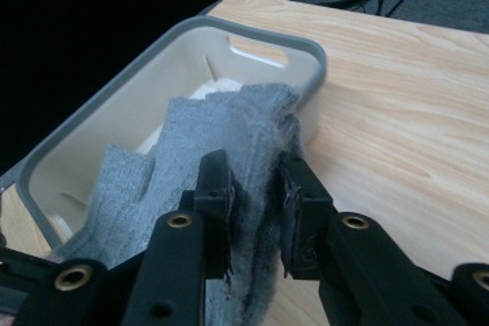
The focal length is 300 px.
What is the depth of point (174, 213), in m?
0.074
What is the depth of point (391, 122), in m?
0.290
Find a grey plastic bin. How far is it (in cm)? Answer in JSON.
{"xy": [213, 55], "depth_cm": 36.4}
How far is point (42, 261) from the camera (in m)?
0.099
